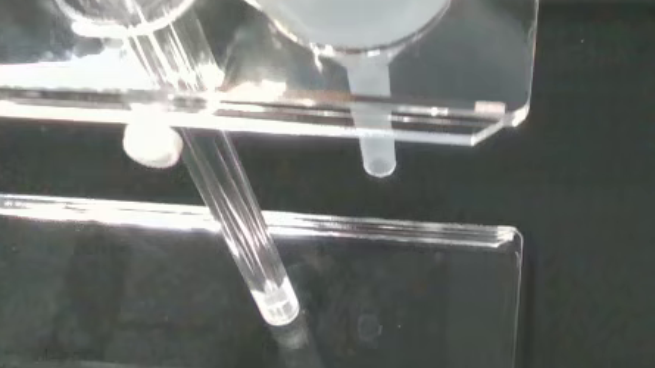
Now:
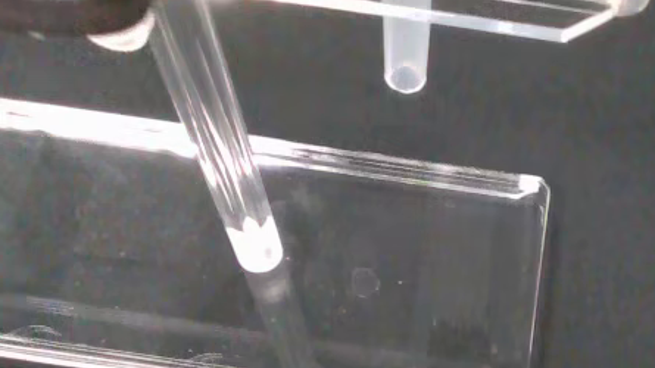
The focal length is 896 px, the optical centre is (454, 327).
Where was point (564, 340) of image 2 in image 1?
[542, 364]
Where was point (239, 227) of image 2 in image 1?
[261, 289]
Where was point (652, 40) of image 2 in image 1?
[607, 101]
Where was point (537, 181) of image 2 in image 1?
[512, 231]
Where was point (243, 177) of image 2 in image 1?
[261, 248]
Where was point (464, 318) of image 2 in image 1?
[456, 351]
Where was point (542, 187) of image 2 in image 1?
[516, 236]
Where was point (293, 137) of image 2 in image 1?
[302, 209]
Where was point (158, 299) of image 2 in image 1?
[197, 353]
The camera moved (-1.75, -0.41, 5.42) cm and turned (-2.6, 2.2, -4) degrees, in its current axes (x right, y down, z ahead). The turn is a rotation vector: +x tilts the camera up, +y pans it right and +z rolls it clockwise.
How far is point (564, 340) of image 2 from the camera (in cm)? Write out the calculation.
Same point in image 1: (542, 364)
Lens distortion: small
Corrected for the turn = (542, 364) rotated by (2.6, -2.2, 4) degrees = (506, 328)
Parallax in x = 506 - 564 = -58 px
Pixels from centre = 506 - 454 = 52 px
Depth = (focal length * move right - pixels from centre * move ahead) / parallax = (896 * (-1.75) - 52 * 5.42) / (-58) = (-1568 - 281.84) / (-58) = -1849.84 / (-58) = 31.9 cm
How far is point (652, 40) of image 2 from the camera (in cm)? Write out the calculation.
Same point in image 1: (607, 101)
Lens distortion: small
Corrected for the turn = (607, 101) rotated by (2.6, -2.2, 4) degrees = (590, 69)
Parallax in x = 590 - 652 = -62 px
Pixels from centre = 590 - 454 = 136 px
Depth = (focal length * move right - pixels from centre * move ahead) / parallax = (896 * (-1.75) - 136 * 5.42) / (-62) = (-1568 - 737.12) / (-62) = -2305.12 / (-62) = 37.2 cm
